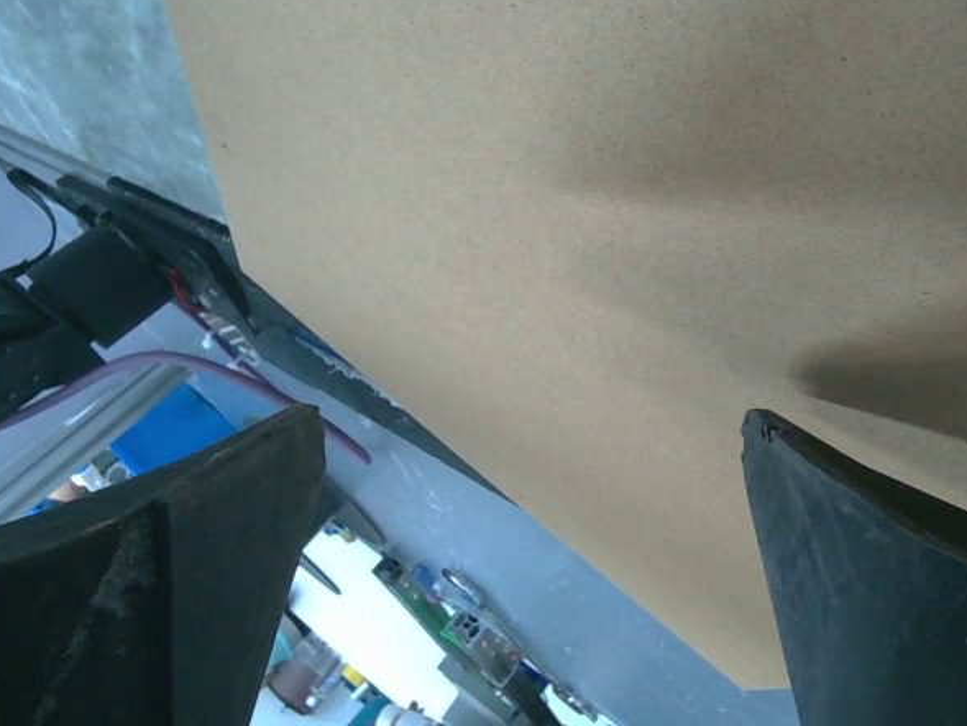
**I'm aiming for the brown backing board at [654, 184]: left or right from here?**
right

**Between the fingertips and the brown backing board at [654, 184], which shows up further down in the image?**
the fingertips

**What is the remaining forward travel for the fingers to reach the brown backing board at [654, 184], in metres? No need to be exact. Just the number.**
0.03

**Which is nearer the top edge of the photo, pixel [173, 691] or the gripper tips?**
the gripper tips

